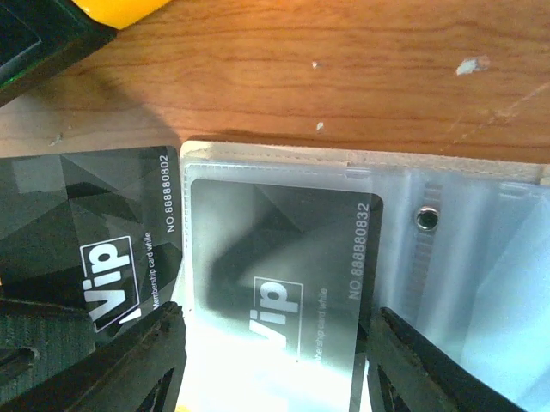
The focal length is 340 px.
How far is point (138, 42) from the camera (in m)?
0.116
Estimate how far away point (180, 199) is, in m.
0.119
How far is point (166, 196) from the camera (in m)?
0.115
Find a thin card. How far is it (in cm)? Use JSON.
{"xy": [285, 255], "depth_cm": 9.4}
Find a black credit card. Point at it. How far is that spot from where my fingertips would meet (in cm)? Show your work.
Where the fingertips would meet: at (279, 318), depth ≈ 9.6 cm
Black credit card: at (90, 221), depth ≈ 10.0 cm
Forward = object depth - fingertip depth = 10.0 - 9.6 = 0.4 cm
Right of the fingertips ≈ -5.6 cm
Down from the fingertips ≈ -2.8 cm
Distance = sqrt(forward^2 + right^2 + down^2) = sqrt(0.4^2 + (-5.6)^2 + (-2.8)^2) = 6.3 cm
